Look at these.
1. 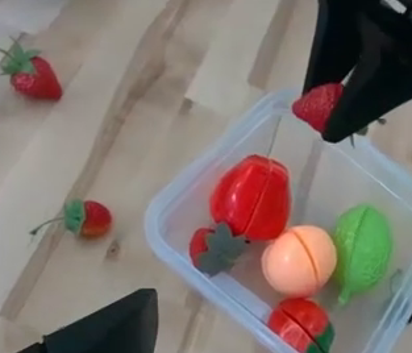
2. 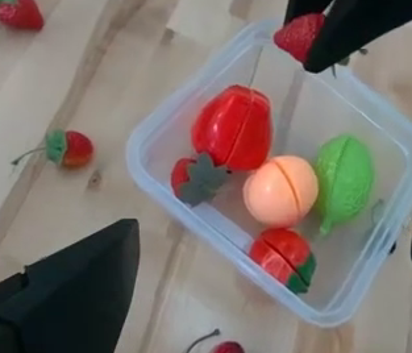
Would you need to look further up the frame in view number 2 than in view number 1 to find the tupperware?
yes
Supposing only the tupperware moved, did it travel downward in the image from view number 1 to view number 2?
no
